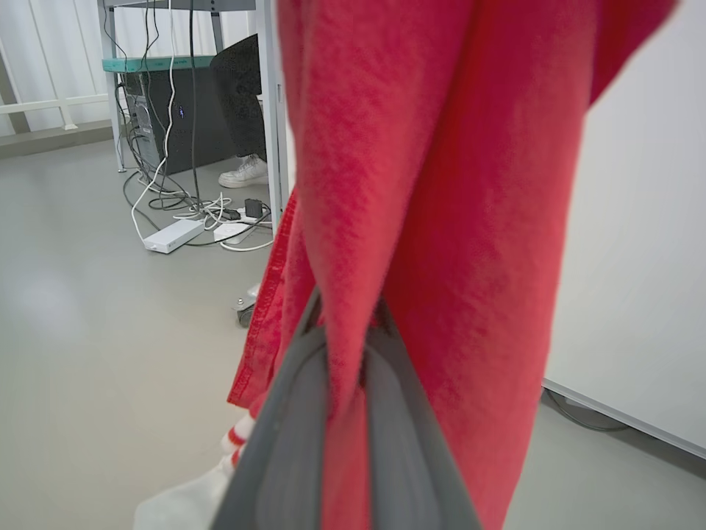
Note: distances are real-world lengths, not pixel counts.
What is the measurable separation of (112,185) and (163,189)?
11.38 inches

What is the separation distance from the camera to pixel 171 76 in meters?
1.516

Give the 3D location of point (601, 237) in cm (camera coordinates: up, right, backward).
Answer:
(4.0, 35.8, -51.6)

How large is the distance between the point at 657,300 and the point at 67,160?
8.690ft

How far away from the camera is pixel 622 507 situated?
1.802 feet

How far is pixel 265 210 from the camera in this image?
1.408 meters

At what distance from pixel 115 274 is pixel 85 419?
0.517 meters

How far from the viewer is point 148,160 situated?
171.0 cm

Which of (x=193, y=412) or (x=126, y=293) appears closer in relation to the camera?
(x=193, y=412)

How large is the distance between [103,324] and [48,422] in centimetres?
27.4

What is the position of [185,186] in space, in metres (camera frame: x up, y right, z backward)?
(0.360, -0.773, -1.645)

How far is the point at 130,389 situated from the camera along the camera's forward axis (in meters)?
0.707

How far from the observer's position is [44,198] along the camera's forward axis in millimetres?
1522

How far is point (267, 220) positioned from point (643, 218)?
3.739 feet

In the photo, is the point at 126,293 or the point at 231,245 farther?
the point at 231,245

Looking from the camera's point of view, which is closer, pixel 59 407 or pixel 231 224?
pixel 59 407

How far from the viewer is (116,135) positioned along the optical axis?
68.82 inches

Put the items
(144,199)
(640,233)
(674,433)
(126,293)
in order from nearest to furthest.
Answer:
1. (640,233)
2. (674,433)
3. (126,293)
4. (144,199)

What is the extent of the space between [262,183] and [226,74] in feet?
1.609

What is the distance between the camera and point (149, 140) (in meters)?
1.637

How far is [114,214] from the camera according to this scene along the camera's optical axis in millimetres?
1391

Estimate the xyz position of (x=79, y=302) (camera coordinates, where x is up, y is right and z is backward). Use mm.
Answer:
(-99, -726, -934)

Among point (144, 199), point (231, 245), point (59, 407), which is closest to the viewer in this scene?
point (59, 407)
